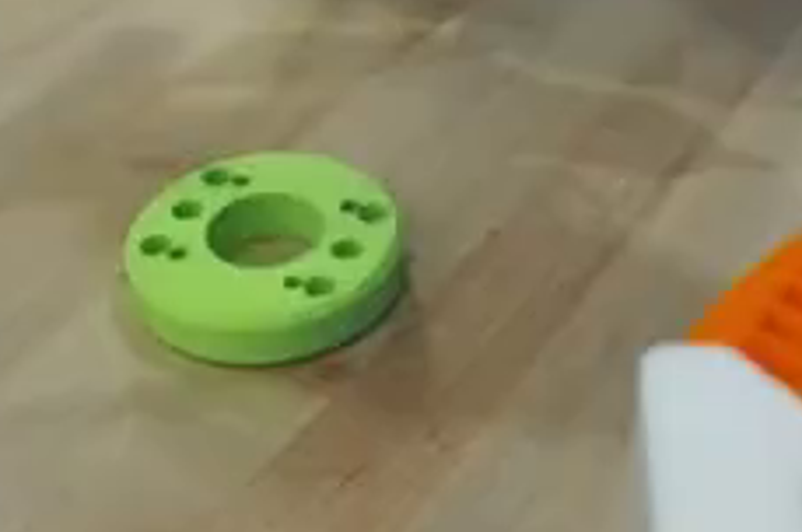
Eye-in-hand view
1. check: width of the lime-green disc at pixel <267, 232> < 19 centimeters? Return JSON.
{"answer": true}
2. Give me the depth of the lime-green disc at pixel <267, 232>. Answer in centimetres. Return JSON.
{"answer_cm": 43.3}
